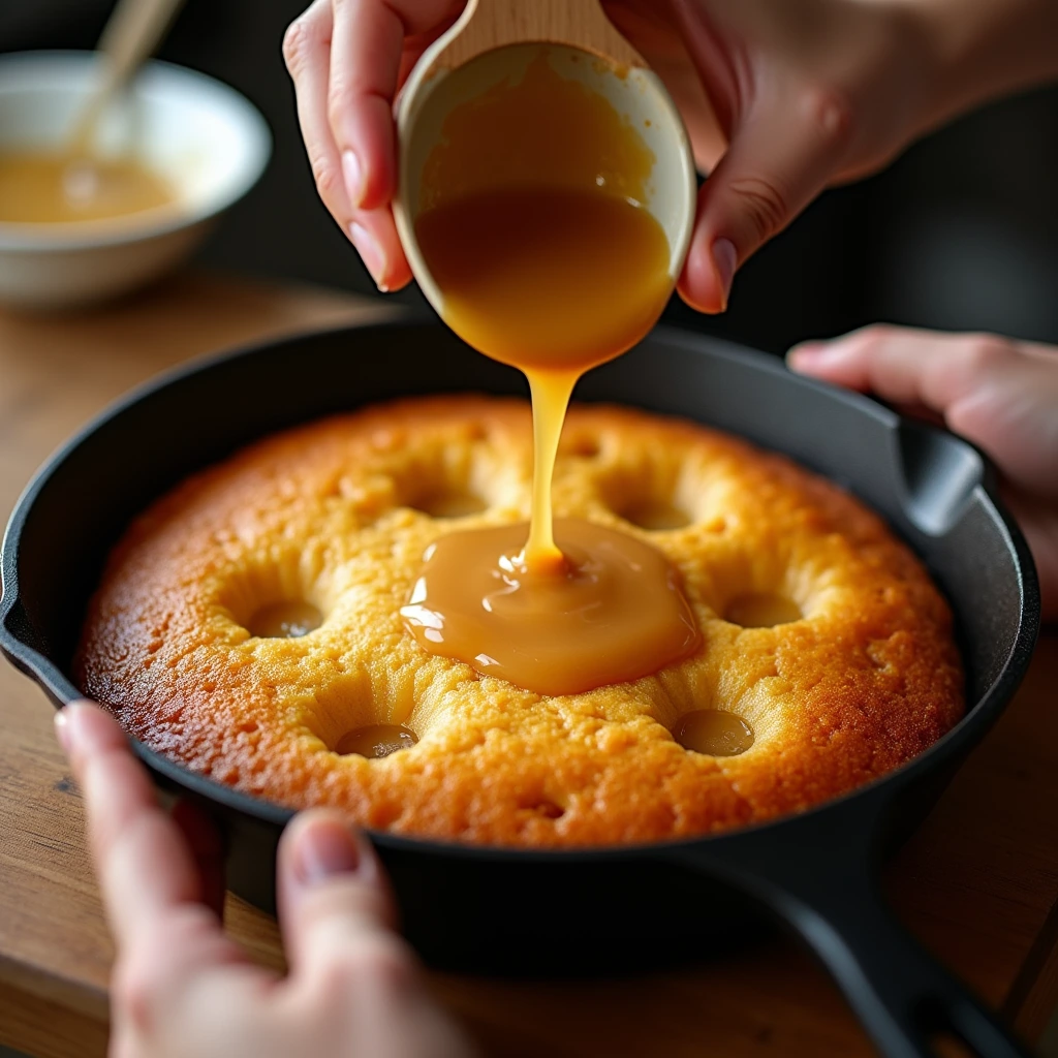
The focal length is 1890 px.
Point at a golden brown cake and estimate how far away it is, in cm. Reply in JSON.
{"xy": [489, 727], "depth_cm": 43.6}
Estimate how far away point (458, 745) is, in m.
0.430
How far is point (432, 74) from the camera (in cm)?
42.7
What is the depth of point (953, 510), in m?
0.508
